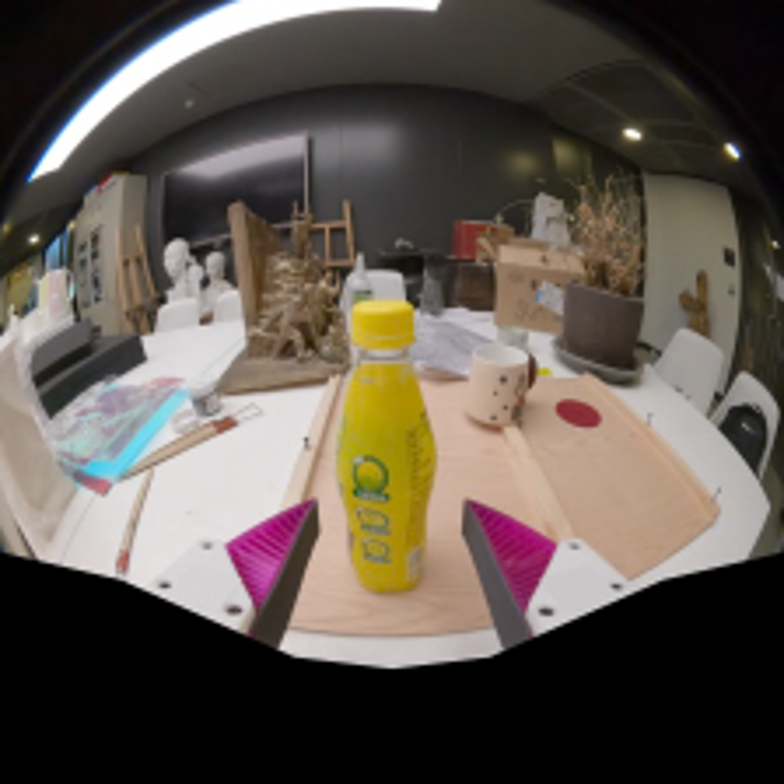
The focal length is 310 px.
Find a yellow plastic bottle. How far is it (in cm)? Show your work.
Position in the image: (386, 446)
Endpoints: (341, 446), (432, 446)
Apparent size = 432 - 341 = 91 px
Physical size ~ 4.9 cm
Distance from the camera = focal length * physical size / apparent size = 310 * 4.9 / 91 = 16.7 cm
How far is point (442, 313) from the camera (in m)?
1.061
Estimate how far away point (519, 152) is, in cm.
199.6
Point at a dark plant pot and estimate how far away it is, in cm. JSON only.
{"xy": [603, 327], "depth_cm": 55.0}
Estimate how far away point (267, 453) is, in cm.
39.6
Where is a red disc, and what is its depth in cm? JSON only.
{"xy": [582, 414], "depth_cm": 46.1}
